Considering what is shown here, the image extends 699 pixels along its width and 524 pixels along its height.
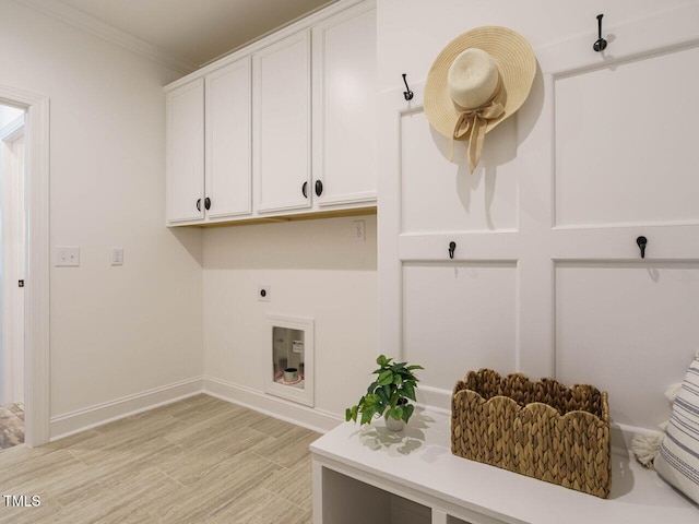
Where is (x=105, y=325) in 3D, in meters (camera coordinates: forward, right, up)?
(2.42, -1.64, -0.43)

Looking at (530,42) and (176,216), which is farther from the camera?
(176,216)

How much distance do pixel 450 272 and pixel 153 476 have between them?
1.76 m

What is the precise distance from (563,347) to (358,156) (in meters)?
1.18

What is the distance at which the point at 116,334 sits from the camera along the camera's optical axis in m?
2.48

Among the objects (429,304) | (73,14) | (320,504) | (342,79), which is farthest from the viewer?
(73,14)

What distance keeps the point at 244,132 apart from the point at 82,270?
1359 mm

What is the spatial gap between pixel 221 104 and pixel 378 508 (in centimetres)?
239

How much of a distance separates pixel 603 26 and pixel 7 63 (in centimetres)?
283

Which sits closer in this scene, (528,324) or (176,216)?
(528,324)

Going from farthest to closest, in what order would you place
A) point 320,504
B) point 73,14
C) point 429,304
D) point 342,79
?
point 73,14 → point 342,79 → point 429,304 → point 320,504

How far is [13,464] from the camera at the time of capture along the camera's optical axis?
6.26ft

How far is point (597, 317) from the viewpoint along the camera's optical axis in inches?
42.3

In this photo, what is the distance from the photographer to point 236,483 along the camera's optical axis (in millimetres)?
1747

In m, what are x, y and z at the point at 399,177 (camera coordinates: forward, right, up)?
(1.39, 0.19, 0.32)

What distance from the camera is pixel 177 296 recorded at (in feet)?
9.22

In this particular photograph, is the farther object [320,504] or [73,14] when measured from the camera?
[73,14]

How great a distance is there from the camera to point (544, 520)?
0.80 metres

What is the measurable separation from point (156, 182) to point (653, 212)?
288 cm

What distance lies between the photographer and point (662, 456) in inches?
35.7

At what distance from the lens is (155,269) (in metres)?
2.68

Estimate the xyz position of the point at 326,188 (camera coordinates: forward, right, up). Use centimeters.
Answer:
(188, -12, 38)

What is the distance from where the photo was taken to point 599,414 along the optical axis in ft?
3.25
